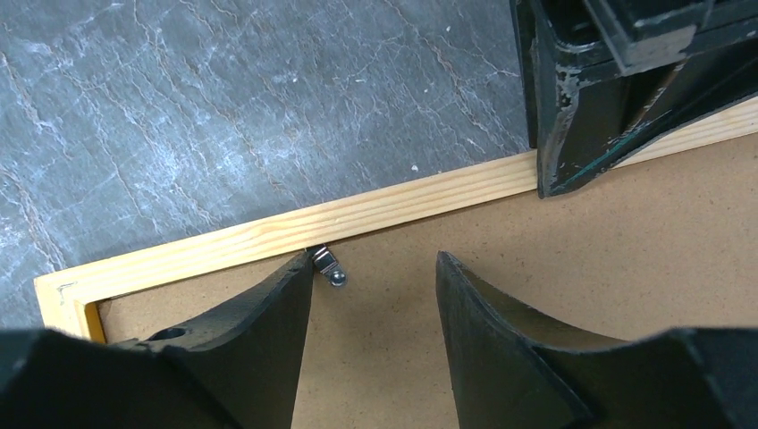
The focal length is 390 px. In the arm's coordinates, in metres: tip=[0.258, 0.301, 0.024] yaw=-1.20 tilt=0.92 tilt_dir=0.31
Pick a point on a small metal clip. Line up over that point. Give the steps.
Small metal clip: at (324, 261)
Where the gripper would land: (372, 258)
Gap right in the image ≈ -0.020 m
Gap up in the image ≈ -0.001 m
Image right, in the arm's axes = (cos(yaw), sin(yaw)) = (cos(-1.20), sin(-1.20)) = (0.362, -0.932)
Image up, in the arm's axes = (-sin(yaw), cos(yaw)) = (0.932, 0.362)
Move = gap right · image right + gap up · image up = -0.020 · (0.362, -0.932) + (-0.001) · (0.932, 0.362) = (-0.008, 0.018) m
New position = tip + move = (0.258, 0.301) + (-0.008, 0.018) = (0.250, 0.319) m
Length of the move = √((-0.008)² + 0.018²) = 0.01970 m
Already lined up (within 0.02 m)? 0.01970 < 0.02, so yes
